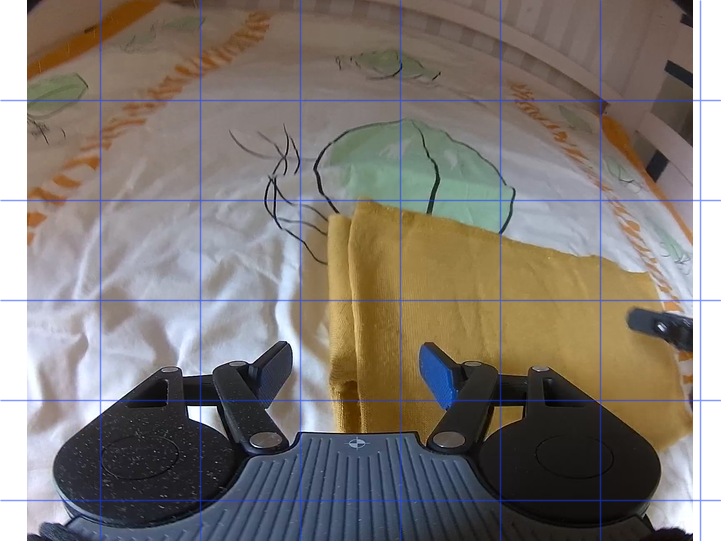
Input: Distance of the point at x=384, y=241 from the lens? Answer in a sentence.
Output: From the lens, the point at x=384, y=241 is about 0.245 metres away.
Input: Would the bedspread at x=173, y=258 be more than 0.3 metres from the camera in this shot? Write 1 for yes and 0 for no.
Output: 0
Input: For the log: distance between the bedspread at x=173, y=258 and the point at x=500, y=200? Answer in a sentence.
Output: A string stretched from the bedspread at x=173, y=258 to the point at x=500, y=200 would measure 0.329 metres.
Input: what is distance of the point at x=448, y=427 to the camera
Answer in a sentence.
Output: The point at x=448, y=427 lies at roughly 0.065 metres from the camera.
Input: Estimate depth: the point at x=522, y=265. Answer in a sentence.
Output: Looking through the camera, the point at x=522, y=265 is about 0.255 metres away.
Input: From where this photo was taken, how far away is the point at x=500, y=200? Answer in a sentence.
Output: By my estimate, the point at x=500, y=200 is 0.320 metres from the camera.
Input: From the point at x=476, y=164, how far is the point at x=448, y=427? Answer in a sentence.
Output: The point at x=476, y=164 and the point at x=448, y=427 are 0.378 metres apart.
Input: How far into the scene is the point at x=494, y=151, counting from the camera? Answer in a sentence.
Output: The point at x=494, y=151 sits 0.404 metres from the camera.
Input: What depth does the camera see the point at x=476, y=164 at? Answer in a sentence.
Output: The distance between the lens and the point at x=476, y=164 is 0.366 metres.
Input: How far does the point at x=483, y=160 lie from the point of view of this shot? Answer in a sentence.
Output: The distance from the camera to the point at x=483, y=160 is 0.378 metres.
